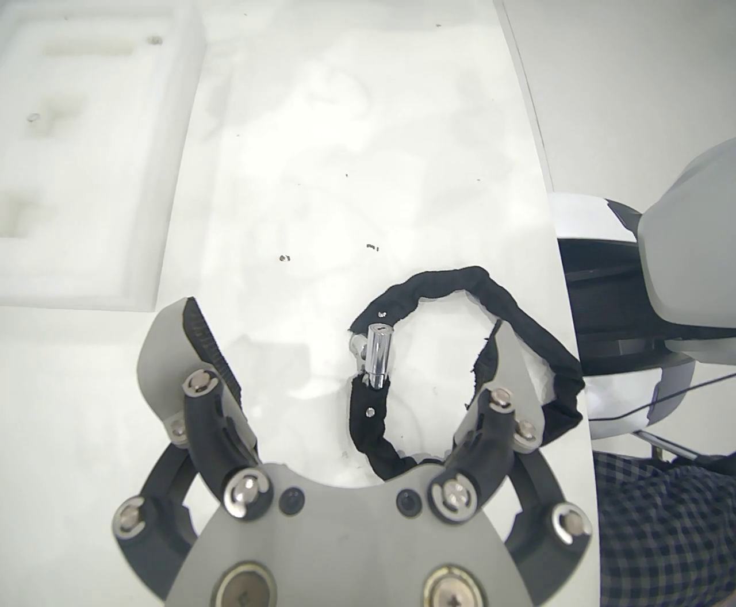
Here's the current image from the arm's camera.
Could you estimate how far the shiny metal lock at pixel <378, 356> is from the camera? Give it in cm. Answer: 20.2
What depth does the camera see point <176, 367> at? Give it in cm. Answer: 8.0
Estimate the real-world distance between point <455, 252> and the shiny metal lock at pixel <378, 356>. Give it in cm. Answer: 14.0
Distance, point <338, 567> to point <207, 358>? Give it in cm. Answer: 7.2
is the camera less than 20 cm away from point <621, 529> Answer: no
Give the depth of point <207, 358> relative to the camera. Give it in cm. Answer: 9.3
Need depth of point <464, 94> from the camera. Give it in cm. Answer: 31.3
Say the depth of point <338, 567>. Give it in cm. Answer: 4.9
